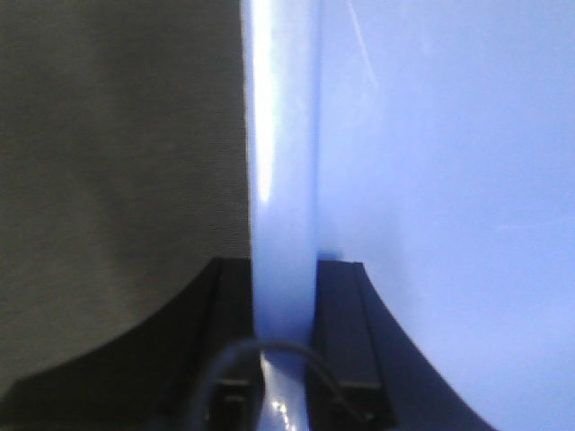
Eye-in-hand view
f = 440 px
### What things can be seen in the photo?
Black gripper, pale blue raised edge, smooth pale blue surface, dark surface

### How far does point (161, 183) lie from the point of view of this shot?
It's roughly 0.276 m from the lens.

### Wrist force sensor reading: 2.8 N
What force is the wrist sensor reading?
The wrist force sensor reads 2.8 N.

### Which is farther out, point (482, 153) or point (154, 54)?
Point (154, 54) sits farther back.

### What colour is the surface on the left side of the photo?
Dark grey-brown

### how far away is point (331, 206) from the tray floor seen at (448, 179)
Roughly 0.037 m.

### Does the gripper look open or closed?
Closed or nearly closed

### Compared with point (331, 206), is point (48, 45) farther from the camera?
yes

